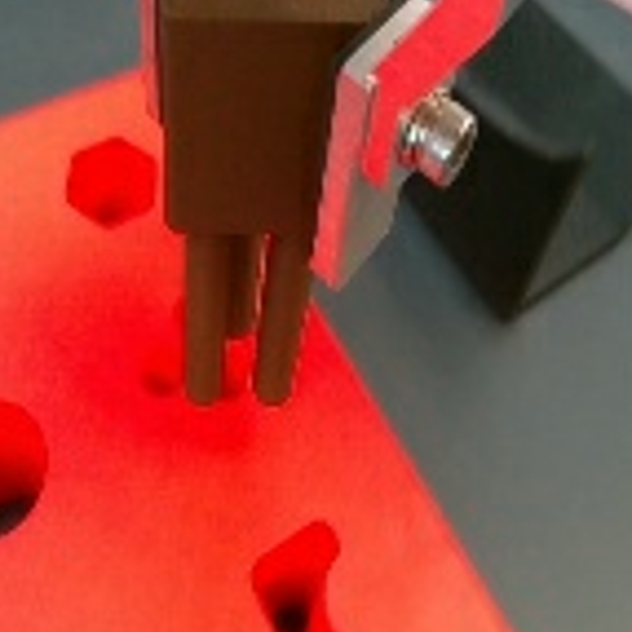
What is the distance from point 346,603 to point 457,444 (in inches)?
4.06

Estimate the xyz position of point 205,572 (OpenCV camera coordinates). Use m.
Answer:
(-0.030, 0.052, 0.187)

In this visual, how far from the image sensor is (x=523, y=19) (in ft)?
1.231

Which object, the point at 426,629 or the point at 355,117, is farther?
the point at 426,629

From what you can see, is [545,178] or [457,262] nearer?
[545,178]

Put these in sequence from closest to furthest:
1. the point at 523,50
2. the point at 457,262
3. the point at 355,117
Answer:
the point at 355,117
the point at 457,262
the point at 523,50

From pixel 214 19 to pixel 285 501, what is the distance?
118 millimetres

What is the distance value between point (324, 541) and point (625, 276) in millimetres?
206

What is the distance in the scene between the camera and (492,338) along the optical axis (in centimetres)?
31.0

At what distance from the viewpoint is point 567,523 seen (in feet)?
0.896

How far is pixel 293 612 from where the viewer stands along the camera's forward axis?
0.225 meters

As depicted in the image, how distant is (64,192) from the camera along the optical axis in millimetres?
240

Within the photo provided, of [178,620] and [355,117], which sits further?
[178,620]

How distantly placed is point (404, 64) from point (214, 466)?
0.403 ft

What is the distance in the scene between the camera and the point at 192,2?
113 mm

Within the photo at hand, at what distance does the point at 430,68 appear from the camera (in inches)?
4.03

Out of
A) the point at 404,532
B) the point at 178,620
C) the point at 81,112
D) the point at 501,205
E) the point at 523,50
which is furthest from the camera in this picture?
the point at 523,50

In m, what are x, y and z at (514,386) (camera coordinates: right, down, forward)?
(0.081, 0.022, 0.299)

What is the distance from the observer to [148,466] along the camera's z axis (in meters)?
0.198

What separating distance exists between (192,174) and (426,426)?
0.566ft

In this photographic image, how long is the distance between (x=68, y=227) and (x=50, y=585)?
97mm

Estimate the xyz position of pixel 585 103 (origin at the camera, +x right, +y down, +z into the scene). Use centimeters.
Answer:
(13.0, -7.8, 35.7)

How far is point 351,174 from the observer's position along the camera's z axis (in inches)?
4.72
